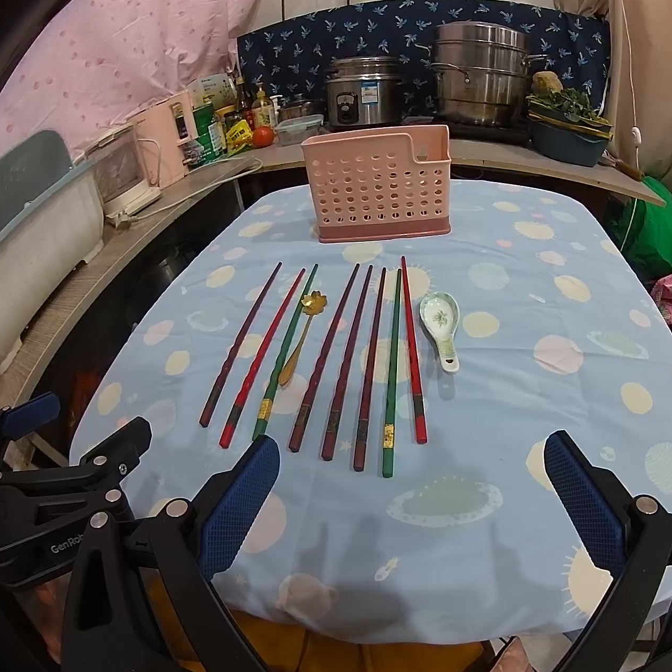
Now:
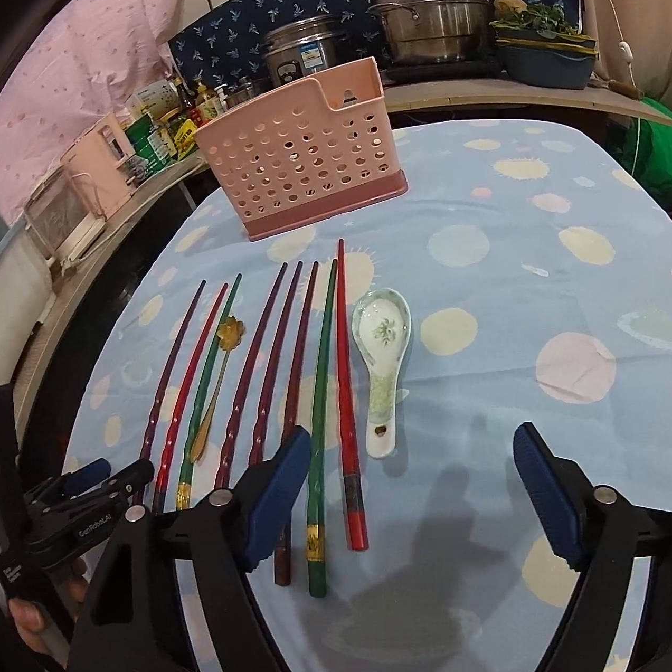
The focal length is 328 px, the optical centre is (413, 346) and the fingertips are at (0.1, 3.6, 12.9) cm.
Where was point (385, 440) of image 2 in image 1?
[453, 365]
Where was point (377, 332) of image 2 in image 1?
[435, 317]
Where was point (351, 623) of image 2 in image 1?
[411, 496]
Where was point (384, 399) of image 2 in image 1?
[447, 349]
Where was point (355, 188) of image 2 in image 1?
[414, 221]
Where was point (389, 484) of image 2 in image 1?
[442, 404]
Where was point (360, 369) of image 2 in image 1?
[422, 338]
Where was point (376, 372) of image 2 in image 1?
[438, 338]
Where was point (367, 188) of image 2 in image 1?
[423, 223]
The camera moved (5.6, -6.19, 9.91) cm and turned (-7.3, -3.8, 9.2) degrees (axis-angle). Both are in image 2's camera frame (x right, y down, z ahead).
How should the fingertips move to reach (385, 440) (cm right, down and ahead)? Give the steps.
Same point in image 1: (453, 365)
Lens distortion: small
Without the rotation = (453, 365) rotated by (7.3, 3.8, -9.2) degrees = (475, 315)
Parallax in y = 315 − 440 = -125 px
Pixels from centre = 315 − 346 = -31 px
Depth = (focal length × move down − pixels from centre × move ahead) / parallax = (328 × (-6.19) − (-31) × 9.91) / (-125) = (-2030.32 − (-307.21)) / (-125) = -1723.11 / (-125) = 13.8 cm
Right of the camera = (x − centre x) × depth / focal length = (385 − 413) × 13.8 / 328 = -1.2 cm
Down from the camera = (y − centre y) × depth / focal length = (440 − 346) × 13.8 / 328 = 4.0 cm
From the fingertips = (right, down, depth) − fingertips = (-1.2, 4.0, 13.8) − (0.1, 3.6, 12.9) = (-1.3, 0.4, 0.9) cm
Is that point where the fingertips would close? maybe
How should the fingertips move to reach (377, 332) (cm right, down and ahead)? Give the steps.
Same point in image 1: (435, 317)
Lens distortion: small
Without the rotation = (435, 317) rotated by (7.3, 3.8, -9.2) degrees = (449, 269)
Parallax in x = 449 − 377 = 72 px
Pixels from centre = 449 − 413 = 36 px
Depth = (focal length × move right − pixels from centre × move ahead) / parallax = (328 × 5.6 − 36 × 9.91) / 72 = (1836.8 − 356.76) / 72 = 1480.04 / 72 = 20.6 cm
Right of the camera = (x − centre x) × depth / focal length = (377 − 413) × 20.6 / 328 = -2.3 cm
Down from the camera = (y − centre y) × depth / focal length = (332 − 346) × 20.6 / 328 = -0.9 cm
From the fingertips = (right, down, depth) − fingertips = (-2.3, -0.9, 20.6) − (0.1, 3.6, 12.9) = (-2.4, -4.5, 7.7) cm
Is that point where the fingertips would close? no
